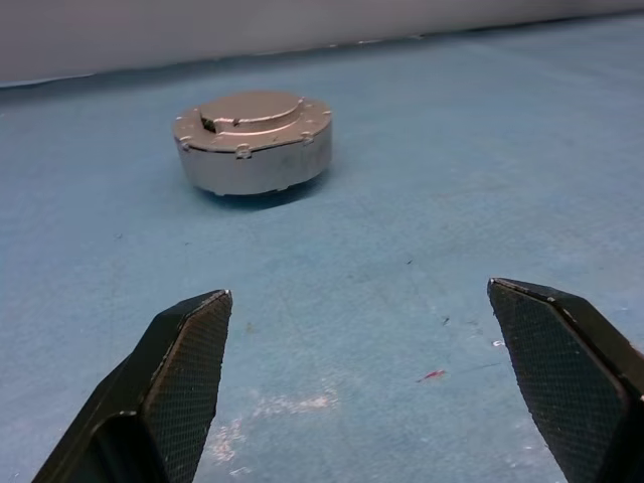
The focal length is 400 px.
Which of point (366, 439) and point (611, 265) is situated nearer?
point (366, 439)

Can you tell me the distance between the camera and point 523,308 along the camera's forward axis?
8.9cm

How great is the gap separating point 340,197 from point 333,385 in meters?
0.145

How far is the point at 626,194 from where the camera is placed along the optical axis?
0.940 ft

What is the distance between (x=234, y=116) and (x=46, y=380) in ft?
0.611

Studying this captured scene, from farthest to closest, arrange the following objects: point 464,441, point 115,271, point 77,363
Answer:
point 115,271, point 77,363, point 464,441

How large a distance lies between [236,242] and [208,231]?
2.4cm

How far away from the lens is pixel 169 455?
6.7 cm

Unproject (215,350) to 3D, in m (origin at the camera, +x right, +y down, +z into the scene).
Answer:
(-0.026, 0.025, 0.094)

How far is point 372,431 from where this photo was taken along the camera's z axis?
0.547ft

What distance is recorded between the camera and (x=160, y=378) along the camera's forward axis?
6.5 centimetres

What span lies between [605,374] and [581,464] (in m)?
0.020

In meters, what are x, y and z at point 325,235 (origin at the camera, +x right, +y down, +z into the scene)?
(0.001, -0.005, 0.257)

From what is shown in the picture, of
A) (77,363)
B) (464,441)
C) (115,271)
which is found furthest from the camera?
(115,271)

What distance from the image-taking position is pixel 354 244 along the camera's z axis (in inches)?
9.92

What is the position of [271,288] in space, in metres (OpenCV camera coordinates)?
(-0.030, 0.025, 0.228)

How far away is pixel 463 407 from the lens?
172mm

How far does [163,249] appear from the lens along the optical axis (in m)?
0.258

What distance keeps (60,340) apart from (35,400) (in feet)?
0.111

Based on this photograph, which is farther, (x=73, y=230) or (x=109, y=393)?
(x=73, y=230)

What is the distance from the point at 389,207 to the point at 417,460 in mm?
167

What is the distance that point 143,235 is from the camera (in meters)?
0.270
